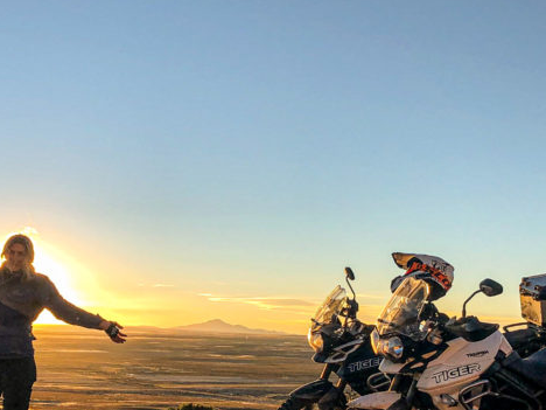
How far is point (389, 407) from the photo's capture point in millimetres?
5395

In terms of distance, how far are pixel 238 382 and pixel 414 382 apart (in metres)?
46.7

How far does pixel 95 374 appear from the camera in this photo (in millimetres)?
52744

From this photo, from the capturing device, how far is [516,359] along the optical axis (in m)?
6.10

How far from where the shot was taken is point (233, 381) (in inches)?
2035

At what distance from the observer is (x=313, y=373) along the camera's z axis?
62.1 meters

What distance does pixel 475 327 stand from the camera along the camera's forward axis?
583 centimetres

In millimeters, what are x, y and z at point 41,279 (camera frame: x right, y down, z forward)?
(-2173, 714, 6709)

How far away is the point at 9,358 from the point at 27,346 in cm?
19

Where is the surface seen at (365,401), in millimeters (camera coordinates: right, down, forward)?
(703, 1497, 5406)

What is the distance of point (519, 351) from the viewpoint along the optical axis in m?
6.79

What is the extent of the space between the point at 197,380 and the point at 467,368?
4851 centimetres

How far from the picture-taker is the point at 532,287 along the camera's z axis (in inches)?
277

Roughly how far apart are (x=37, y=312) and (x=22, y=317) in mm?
186

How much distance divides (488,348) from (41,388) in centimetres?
4027

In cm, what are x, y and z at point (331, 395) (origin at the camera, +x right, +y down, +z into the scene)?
(58, 190, 705)

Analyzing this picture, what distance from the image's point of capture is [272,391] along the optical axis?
44340mm
